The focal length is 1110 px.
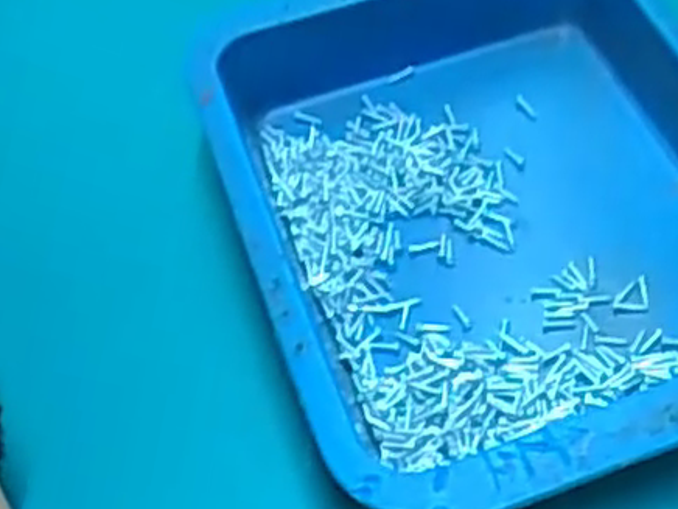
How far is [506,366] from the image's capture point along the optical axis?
0.784 feet

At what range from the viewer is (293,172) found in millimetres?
284

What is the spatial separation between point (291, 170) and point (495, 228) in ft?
0.178

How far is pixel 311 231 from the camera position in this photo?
26.5 cm

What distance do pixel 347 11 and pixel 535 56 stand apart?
5.5 cm

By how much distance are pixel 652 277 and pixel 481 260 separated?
40 mm

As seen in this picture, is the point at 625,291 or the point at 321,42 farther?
the point at 321,42

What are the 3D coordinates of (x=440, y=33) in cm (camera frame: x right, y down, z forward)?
(2.8, -5.9, 30.1)

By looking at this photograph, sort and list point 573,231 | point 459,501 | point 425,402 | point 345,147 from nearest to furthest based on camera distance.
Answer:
1. point 459,501
2. point 425,402
3. point 573,231
4. point 345,147

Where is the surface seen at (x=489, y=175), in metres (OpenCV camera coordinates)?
(0.037, -0.020, 0.274)

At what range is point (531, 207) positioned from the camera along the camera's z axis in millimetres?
268

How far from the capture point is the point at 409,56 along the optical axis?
11.94 inches

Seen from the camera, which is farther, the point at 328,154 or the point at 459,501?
the point at 328,154

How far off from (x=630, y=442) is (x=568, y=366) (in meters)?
0.037

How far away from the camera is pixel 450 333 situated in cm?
24.7

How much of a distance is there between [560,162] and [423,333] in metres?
0.062

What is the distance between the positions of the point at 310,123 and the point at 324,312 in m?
0.063

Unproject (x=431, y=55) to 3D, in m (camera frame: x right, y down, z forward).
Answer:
(0.025, -0.054, 0.305)

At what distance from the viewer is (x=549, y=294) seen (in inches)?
9.82

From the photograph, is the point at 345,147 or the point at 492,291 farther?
the point at 345,147

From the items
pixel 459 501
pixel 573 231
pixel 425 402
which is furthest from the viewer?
pixel 573 231

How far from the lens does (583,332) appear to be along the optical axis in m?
0.243

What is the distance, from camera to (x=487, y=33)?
0.306 meters
